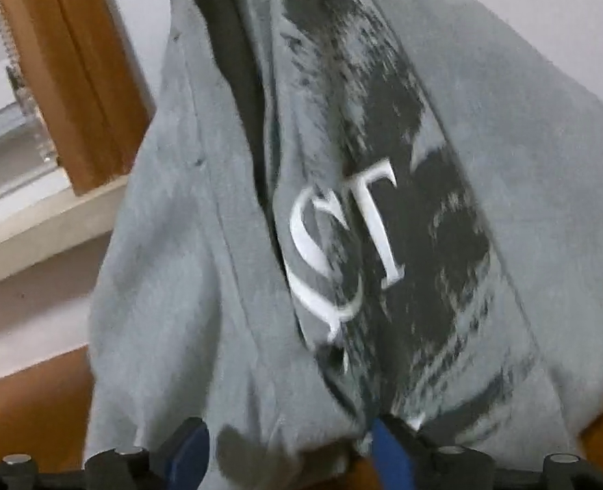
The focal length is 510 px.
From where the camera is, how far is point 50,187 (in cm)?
44.5

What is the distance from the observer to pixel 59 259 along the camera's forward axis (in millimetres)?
373

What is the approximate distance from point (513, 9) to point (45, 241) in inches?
15.65

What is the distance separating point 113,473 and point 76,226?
10.95 inches

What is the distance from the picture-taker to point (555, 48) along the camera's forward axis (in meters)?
0.375

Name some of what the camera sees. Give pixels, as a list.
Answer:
- grey T-shirt (485, 177)

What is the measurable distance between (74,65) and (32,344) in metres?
0.230

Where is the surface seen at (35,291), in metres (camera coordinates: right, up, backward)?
(-0.215, -0.033, -0.377)

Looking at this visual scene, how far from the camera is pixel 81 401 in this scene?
30.5 cm

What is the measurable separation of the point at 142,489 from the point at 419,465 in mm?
55

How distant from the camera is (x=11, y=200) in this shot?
1.447 feet

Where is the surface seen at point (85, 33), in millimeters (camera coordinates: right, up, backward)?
(-148, 152, -317)

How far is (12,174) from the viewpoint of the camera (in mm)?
435

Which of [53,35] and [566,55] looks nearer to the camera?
[53,35]

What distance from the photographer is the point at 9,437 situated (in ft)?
0.946

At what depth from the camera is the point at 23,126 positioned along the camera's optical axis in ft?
1.308
